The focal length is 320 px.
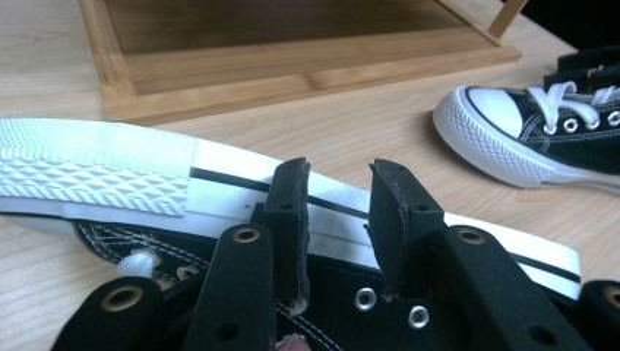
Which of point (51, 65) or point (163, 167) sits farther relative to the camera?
point (51, 65)

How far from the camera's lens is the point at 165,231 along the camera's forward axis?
0.101 m

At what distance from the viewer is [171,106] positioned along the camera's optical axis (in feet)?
0.720

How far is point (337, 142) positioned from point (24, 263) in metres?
0.194

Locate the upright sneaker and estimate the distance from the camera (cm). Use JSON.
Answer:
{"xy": [527, 132], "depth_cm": 22.9}

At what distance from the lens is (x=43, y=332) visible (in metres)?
0.133

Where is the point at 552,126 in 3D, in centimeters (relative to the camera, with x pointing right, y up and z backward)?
(17.6, 3.6, -23.0)

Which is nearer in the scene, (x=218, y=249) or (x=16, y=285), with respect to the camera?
(x=218, y=249)

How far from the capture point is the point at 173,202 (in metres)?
0.099

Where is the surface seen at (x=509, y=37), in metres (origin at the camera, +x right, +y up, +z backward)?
(0.291, 0.202, -0.459)

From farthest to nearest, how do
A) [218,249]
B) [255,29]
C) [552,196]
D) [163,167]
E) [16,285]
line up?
[255,29] → [552,196] → [16,285] → [163,167] → [218,249]

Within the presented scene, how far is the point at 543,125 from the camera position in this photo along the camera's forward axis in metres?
0.232

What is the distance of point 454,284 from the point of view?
2.49 inches

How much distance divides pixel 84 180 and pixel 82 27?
0.820 feet

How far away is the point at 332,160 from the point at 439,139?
106mm

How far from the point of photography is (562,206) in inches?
9.95

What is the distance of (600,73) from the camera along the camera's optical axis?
0.318 meters
